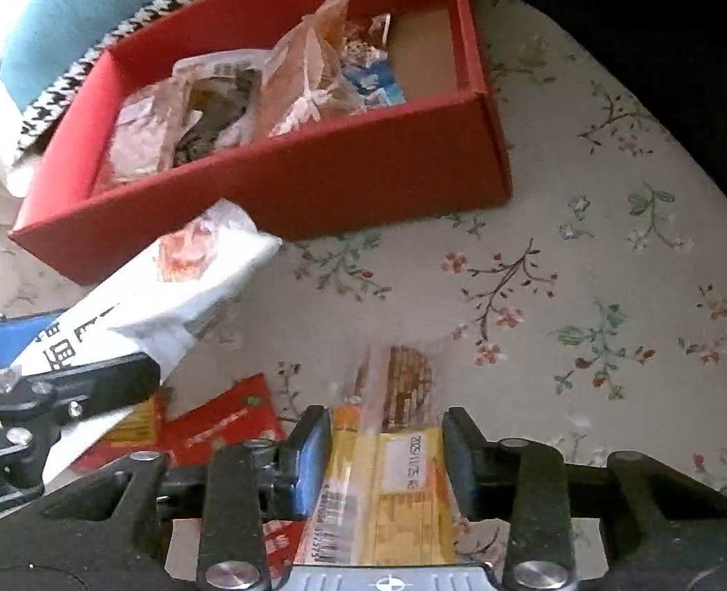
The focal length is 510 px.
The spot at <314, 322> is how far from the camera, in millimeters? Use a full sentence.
In camera coordinates, the spot at <314, 322> has a depth of 245 millimeters.
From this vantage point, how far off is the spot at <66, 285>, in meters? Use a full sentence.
Along the camera's viewing axis, the spot at <66, 285> is 0.336 meters out.
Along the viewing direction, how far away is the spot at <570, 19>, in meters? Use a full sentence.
The distance from the camera to the spot at <570, 19> is 0.245 meters.
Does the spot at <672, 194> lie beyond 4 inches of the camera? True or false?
True
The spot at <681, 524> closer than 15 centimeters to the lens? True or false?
True
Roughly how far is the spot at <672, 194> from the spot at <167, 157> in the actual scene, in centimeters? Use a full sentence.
The actual distance between the spot at <672, 194> and the spot at <167, 157> is close to 27.4 centimeters.
